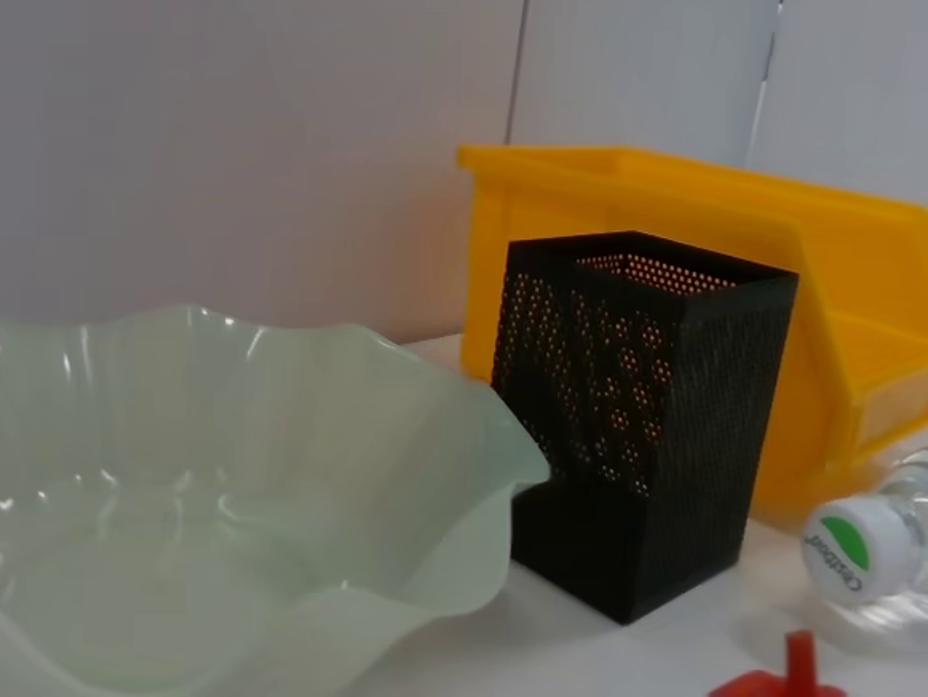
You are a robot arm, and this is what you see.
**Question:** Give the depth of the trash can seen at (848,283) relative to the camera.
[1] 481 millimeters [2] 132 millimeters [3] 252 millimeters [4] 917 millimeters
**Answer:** 1

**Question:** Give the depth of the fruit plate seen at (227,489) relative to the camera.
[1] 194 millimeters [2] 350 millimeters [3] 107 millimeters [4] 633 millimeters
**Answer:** 2

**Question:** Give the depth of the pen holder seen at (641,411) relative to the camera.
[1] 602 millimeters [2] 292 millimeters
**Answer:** 2

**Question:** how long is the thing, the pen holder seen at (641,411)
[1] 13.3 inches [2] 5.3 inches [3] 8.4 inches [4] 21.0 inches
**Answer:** 2

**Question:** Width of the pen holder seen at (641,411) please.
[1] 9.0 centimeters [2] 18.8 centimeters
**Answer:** 1

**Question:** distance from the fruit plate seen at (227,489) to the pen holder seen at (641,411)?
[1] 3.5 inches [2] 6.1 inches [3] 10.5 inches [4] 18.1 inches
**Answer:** 2

